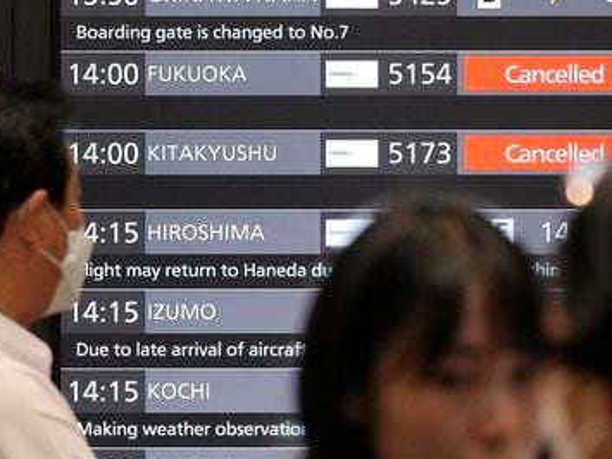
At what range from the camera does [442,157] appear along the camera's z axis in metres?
7.94

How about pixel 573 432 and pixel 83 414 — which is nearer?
pixel 573 432

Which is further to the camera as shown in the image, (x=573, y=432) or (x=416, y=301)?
(x=416, y=301)

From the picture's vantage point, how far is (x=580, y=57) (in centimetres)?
795

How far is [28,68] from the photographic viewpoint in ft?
26.1

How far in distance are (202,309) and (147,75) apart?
482 millimetres

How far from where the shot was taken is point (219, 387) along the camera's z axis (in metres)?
7.90

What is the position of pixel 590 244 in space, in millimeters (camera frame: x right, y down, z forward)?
(193, 10, 2694)

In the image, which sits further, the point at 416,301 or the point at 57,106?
the point at 57,106

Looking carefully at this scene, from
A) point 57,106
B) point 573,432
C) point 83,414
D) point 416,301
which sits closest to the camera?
point 573,432

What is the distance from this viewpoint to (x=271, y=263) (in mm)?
7929

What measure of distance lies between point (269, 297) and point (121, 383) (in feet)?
1.12

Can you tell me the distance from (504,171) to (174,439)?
0.85 m

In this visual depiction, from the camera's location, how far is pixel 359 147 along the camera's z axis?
7916 mm

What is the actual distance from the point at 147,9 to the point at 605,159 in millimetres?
966

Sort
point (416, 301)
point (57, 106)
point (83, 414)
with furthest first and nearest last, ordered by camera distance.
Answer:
point (83, 414) > point (57, 106) > point (416, 301)

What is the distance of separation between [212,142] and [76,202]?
163 centimetres

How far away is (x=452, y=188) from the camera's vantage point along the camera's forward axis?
7.95 meters

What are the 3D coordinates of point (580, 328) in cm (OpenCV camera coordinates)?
(19, 7, 269)

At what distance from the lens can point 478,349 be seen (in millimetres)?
3572

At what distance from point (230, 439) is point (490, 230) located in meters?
4.24

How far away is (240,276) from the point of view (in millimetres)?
7928

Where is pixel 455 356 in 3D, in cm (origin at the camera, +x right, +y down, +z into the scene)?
(13, 11, 356)
